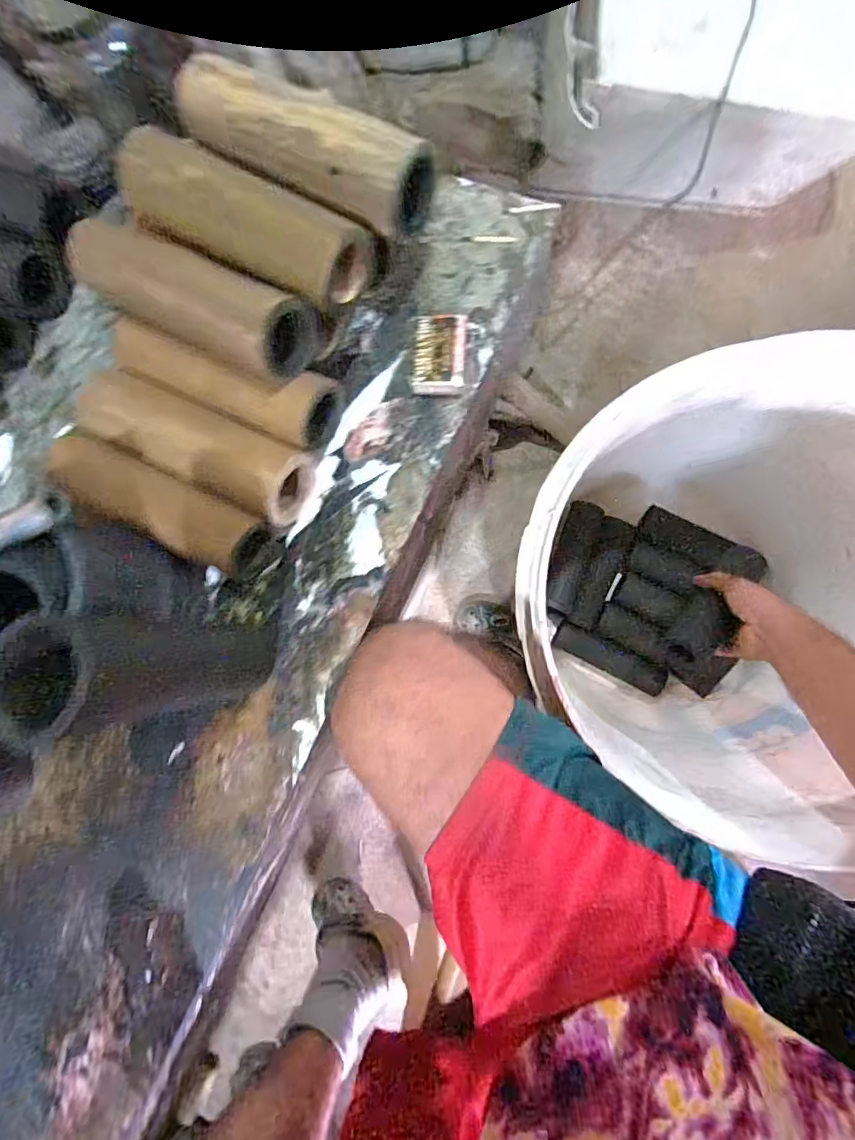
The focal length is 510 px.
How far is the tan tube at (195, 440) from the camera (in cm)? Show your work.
Opposite edges: (80, 393), (306, 501)
Real size ≈ 19.4 cm
Apparent size = √((306 − 80)² + (501 − 393)²) = 250 px
Depth = focal length × real size / apparent size = 510 × 19.4 / 250 = 39.6 cm
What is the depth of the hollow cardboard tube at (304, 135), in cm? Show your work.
Opposite edges: (177, 74), (430, 201)
Real size ≈ 18.4 cm
Apparent size = √((430 − 177)² + (201 − 74)²) = 283 px
Depth = focal length × real size / apparent size = 510 × 18.4 / 283 = 33.2 cm
